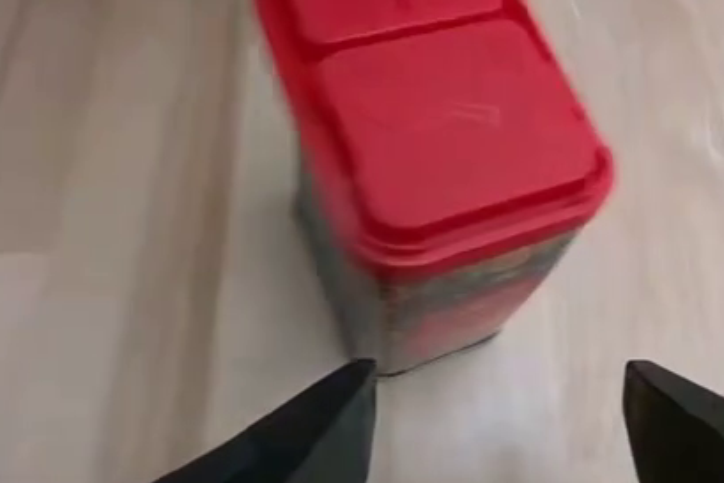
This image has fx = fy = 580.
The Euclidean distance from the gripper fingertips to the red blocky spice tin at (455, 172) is 4.3 cm.
